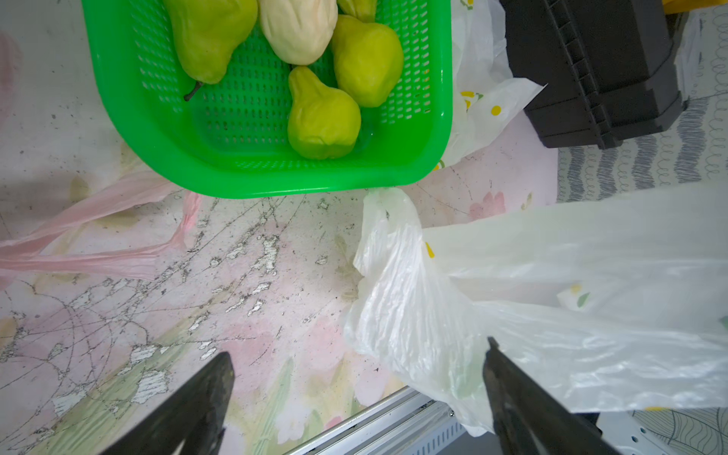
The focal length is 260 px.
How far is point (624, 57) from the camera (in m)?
0.345
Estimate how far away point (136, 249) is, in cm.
21.9
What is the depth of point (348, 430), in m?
0.340
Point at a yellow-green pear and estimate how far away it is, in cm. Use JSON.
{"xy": [324, 120], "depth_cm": 22.6}
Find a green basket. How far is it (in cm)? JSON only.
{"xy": [213, 143], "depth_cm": 24.1}
